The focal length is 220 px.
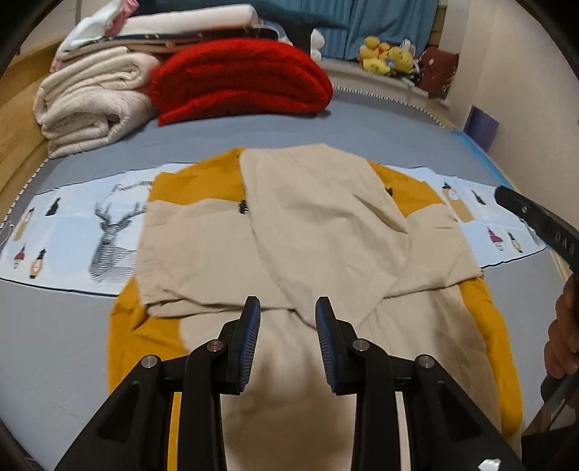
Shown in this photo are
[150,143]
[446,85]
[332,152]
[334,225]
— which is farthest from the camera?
[446,85]

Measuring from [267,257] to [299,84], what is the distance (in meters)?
0.550

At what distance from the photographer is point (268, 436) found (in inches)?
6.21

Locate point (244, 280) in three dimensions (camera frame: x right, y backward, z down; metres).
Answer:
(-0.054, -0.269, 0.043)

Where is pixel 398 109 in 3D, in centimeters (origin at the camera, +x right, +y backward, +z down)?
(58.4, -91.1, -72.0)

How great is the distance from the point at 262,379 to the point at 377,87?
137.9 centimetres

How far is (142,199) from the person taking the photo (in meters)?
0.362

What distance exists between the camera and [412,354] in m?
0.221

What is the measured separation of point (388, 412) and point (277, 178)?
33.8 cm

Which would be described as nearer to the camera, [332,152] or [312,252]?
[312,252]

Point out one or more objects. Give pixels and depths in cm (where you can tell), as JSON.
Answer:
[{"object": "light blue printed cloth", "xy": [83, 228]}, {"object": "red folded blanket", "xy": [239, 80], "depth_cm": 50.4}]

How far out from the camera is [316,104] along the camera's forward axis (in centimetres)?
60.6

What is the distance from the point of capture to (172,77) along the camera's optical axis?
0.429 meters

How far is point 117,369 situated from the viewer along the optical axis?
6.71 inches

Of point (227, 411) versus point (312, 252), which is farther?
point (312, 252)

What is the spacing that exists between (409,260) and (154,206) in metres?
0.415

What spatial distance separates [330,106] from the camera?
745 mm

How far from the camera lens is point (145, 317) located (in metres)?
0.220
